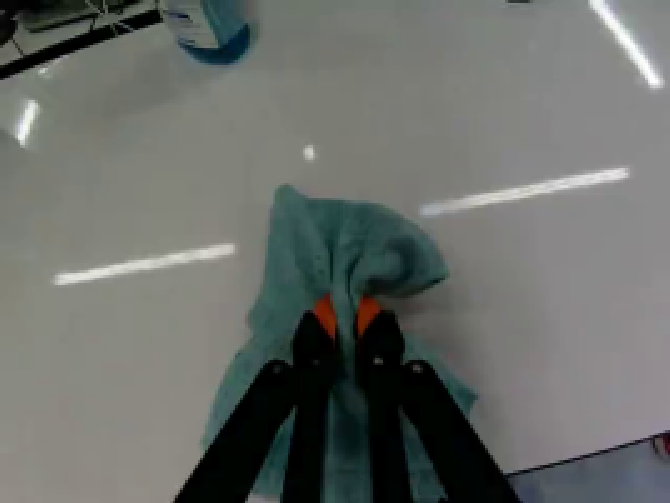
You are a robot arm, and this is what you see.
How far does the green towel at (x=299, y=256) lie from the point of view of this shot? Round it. Measured from the camera, the green towel at (x=299, y=256) is 19 cm away.
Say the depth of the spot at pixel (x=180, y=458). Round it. The distance from the camera to the spot at pixel (x=180, y=458) is 19 cm.
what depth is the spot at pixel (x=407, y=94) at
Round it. The distance from the camera to the spot at pixel (x=407, y=94) comes out to 27 cm.
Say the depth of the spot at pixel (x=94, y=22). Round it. Along the camera's viewing axis, the spot at pixel (x=94, y=22) is 36 cm out.
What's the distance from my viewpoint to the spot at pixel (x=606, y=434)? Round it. The spot at pixel (x=606, y=434) appears at a camera distance of 17 cm.
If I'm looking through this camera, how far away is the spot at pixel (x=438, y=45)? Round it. The spot at pixel (x=438, y=45) lies at roughly 29 cm from the camera.
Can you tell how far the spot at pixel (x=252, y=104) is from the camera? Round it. In camera coordinates, the spot at pixel (x=252, y=104) has a depth of 29 cm.
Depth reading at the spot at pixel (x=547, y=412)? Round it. The spot at pixel (x=547, y=412) sits 18 cm from the camera.
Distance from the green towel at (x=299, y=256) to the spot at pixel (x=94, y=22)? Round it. The segment joining the spot at pixel (x=94, y=22) and the green towel at (x=299, y=256) has a length of 53 cm.
